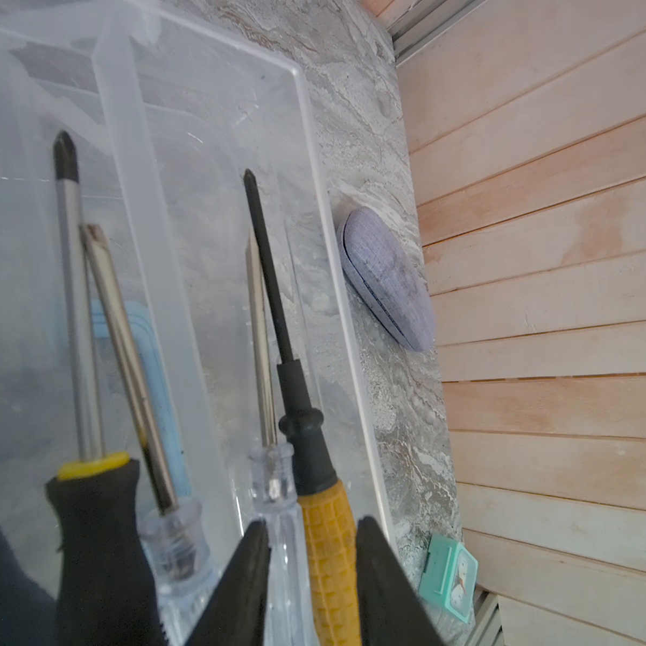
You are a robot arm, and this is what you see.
Measured sideways from the fingers, the position of the screwdriver at pixel 319,487 is 0.4 cm right.
Along the tool axis, the screwdriver at pixel 319,487 sits beyond the tool tip by 2.6 cm.
